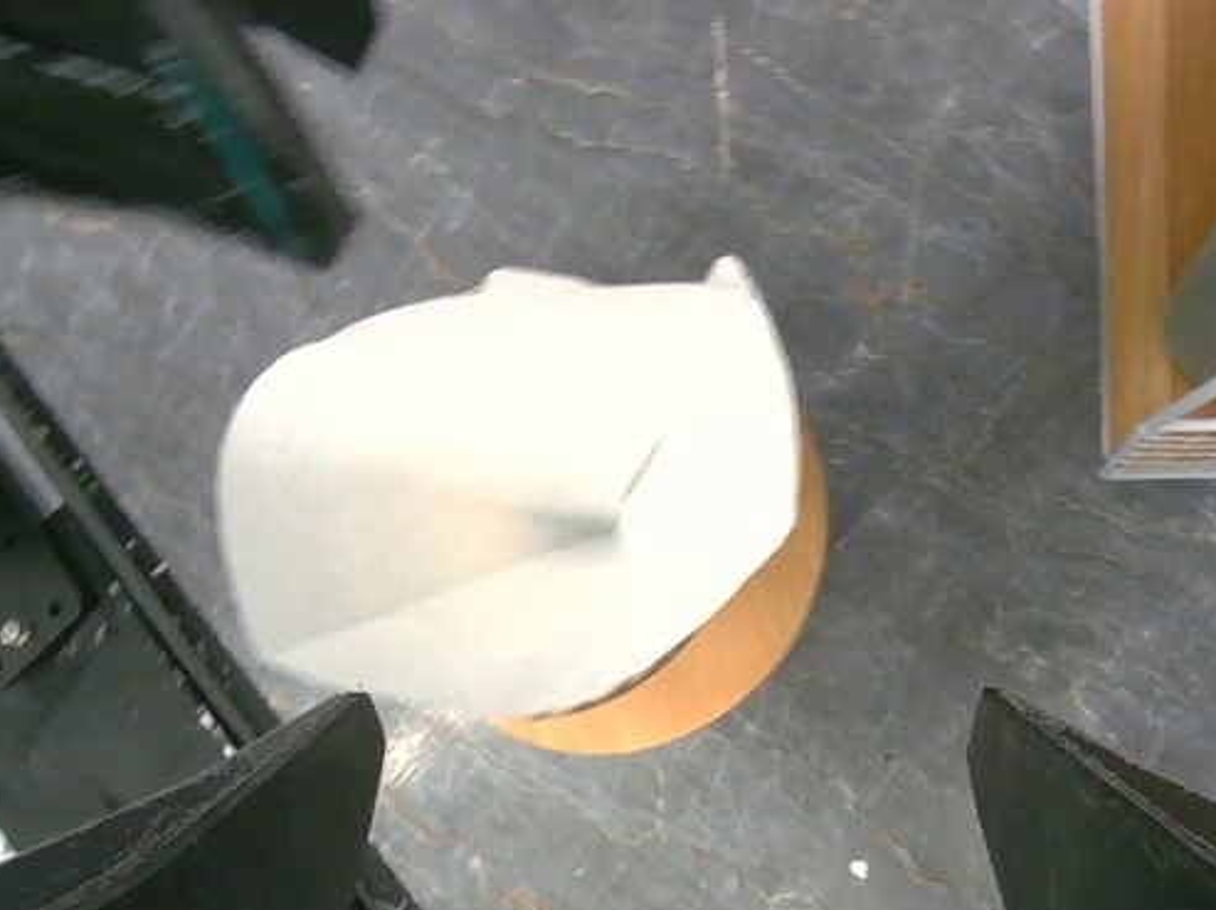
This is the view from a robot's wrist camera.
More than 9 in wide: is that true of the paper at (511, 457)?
no
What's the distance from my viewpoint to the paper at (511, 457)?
202 mm
